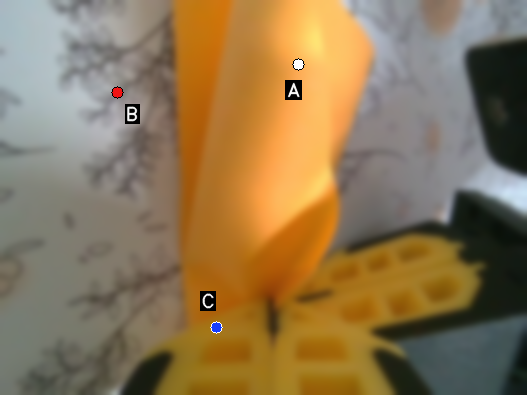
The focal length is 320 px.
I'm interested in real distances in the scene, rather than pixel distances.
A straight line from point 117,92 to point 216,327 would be 5.9 cm long.
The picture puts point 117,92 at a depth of 7.4 cm.
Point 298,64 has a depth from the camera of 6.6 cm.
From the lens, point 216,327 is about 7.3 cm away.
